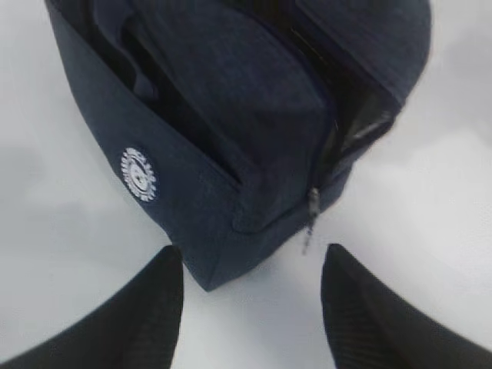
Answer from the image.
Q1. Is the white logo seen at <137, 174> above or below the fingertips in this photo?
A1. above

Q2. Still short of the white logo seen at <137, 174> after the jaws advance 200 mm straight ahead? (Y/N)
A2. N

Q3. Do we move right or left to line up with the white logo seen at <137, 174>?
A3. left

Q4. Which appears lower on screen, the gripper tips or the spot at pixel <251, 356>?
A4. the spot at pixel <251, 356>

